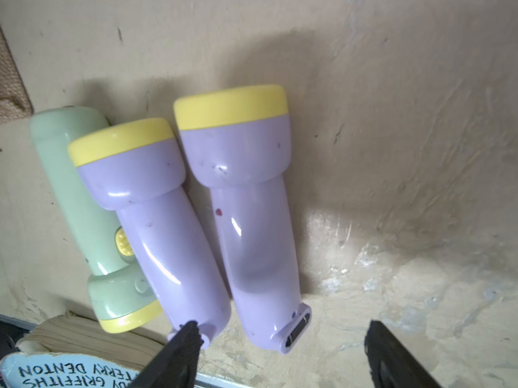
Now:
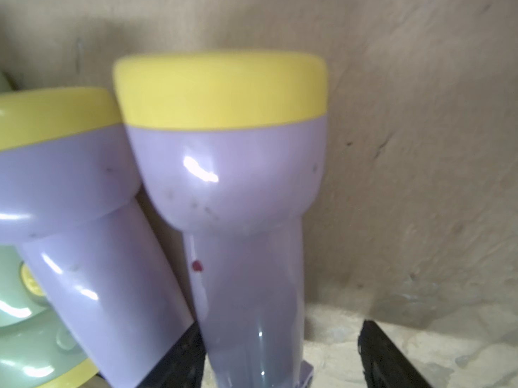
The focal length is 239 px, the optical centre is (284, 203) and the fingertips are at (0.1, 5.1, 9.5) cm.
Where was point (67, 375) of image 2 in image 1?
[141, 311]
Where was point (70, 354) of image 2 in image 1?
[143, 296]
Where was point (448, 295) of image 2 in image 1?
[407, 243]
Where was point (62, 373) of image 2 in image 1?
[138, 309]
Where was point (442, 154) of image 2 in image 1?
[379, 135]
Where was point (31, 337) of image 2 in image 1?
[119, 283]
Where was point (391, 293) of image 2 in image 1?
[364, 246]
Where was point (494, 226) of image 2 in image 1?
[428, 183]
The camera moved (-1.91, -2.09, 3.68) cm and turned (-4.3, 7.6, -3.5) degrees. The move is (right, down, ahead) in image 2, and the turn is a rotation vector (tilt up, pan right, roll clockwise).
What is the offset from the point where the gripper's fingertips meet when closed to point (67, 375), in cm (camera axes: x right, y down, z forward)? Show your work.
Match in image 1: (141, 311)
Lens distortion: small
Without the rotation = (141, 311) rotated by (4.3, -7.6, 3.5) degrees = (93, 289)
Shift in y = 289 − 375 = -86 px
Pixels from centre = 289 − 203 = 86 px
Depth = (focal length × move down − pixels from centre × move ahead) / shift = (239 × (-2.09) − 86 × 3.68) / (-86) = (-499.51 − 316.48) / (-86) = -815.99 / (-86) = 9.5 cm
Right of the camera ≈ -8.6 cm
Down from the camera ≈ 6.4 cm
Offset = (right, down, depth) − fingertips = (-8.6, 6.4, 9.5) − (0.1, 5.1, 9.5) = (-8.7, 1.3, 0.0) cm
Between the fingers? no
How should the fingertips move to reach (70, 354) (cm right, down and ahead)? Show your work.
Match in image 1: (143, 296)
Lens distortion: small
Without the rotation = (143, 296) rotated by (4.3, -7.6, 3.5) degrees = (95, 273)
Shift in y = 273 − 354 = -81 px
Pixels from centre = 273 − 203 = 70 px
Depth = (focal length × move down − pixels from centre × move ahead) / shift = (239 × (-2.09) − 70 × 3.68) / (-81) = (-499.51 − 257.6) / (-81) = -757.11 / (-81) = 9.3 cm
Right of the camera ≈ -8.3 cm
Down from the camera ≈ 5.5 cm
Offset = (right, down, depth) − fingertips = (-8.3, 5.5, 9.3) − (0.1, 5.1, 9.5) = (-8.4, 0.4, -0.2) cm
Between the fingers? no
